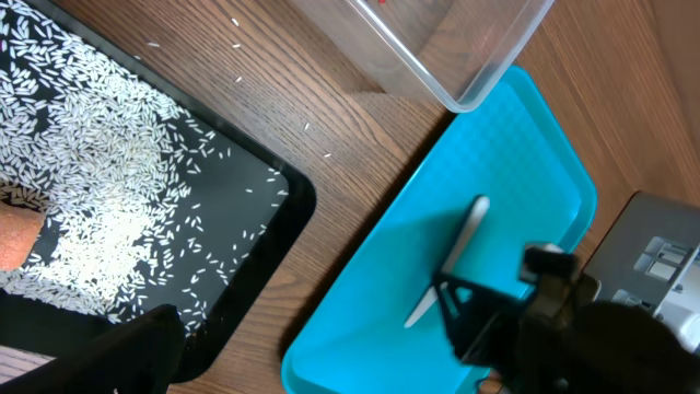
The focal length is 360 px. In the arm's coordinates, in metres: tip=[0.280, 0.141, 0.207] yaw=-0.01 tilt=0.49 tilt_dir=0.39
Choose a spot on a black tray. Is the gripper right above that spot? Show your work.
Black tray: at (47, 329)
Where the gripper would land: (229, 174)
Error right in the image ≈ -0.126 m
Error up in the image ≈ -0.092 m
Image right, in the arm's axes = (cos(yaw), sin(yaw)) = (cos(-0.01), sin(-0.01)) = (1.000, -0.010)
Image up, in the arm's axes = (-sin(yaw), cos(yaw)) = (0.010, 1.000)
Move = error right * image right + error up * image up = -0.126 * (1.000, -0.010) + (-0.092) * (0.010, 1.000) = (-0.127, -0.091) m
New position = tip + move = (0.280, 0.141) + (-0.127, -0.091) = (0.153, 0.050) m
Distance to move = sqrt((-0.127)^2 + (-0.091)^2) = 0.156 m
Lined up (within 0.02 m)? 0.156 >= 0.02, so no
